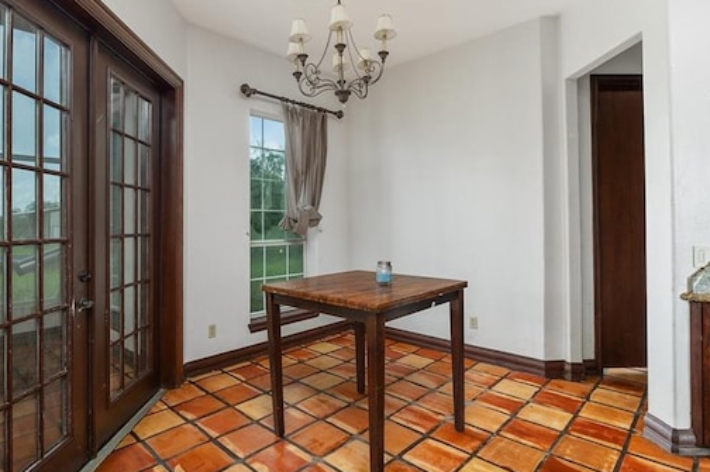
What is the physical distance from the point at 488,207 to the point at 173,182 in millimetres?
2581

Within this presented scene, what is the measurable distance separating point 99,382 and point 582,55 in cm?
378

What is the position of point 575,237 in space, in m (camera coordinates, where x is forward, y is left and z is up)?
(3.25, -1.75, -0.01)

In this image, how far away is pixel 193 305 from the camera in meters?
3.18

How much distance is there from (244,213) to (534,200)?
2458mm

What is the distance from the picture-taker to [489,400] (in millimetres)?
2848

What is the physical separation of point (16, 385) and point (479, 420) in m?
2.41

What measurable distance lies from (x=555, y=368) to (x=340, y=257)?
2.29 m

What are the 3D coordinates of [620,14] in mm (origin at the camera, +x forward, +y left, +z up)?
(2525, -1669, 1396)

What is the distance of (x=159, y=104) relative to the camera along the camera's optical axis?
9.59 feet

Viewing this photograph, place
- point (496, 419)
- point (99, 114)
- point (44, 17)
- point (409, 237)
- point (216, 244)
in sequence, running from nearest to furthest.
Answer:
point (44, 17) → point (99, 114) → point (496, 419) → point (216, 244) → point (409, 237)

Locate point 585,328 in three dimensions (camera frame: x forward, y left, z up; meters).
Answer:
(3.33, -1.85, -0.74)

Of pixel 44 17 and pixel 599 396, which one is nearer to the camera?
pixel 44 17

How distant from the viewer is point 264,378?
3219 mm

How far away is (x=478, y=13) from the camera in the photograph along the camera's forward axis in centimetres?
308

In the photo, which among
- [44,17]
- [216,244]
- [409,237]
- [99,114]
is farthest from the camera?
[409,237]

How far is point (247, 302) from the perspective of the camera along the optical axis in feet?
11.8

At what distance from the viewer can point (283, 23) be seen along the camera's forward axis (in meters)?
3.18

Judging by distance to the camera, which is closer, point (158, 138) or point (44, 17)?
point (44, 17)

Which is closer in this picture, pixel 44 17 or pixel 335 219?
pixel 44 17

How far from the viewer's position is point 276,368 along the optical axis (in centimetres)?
237

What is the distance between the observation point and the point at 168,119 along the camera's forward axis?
294 cm

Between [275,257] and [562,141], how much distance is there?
9.04ft
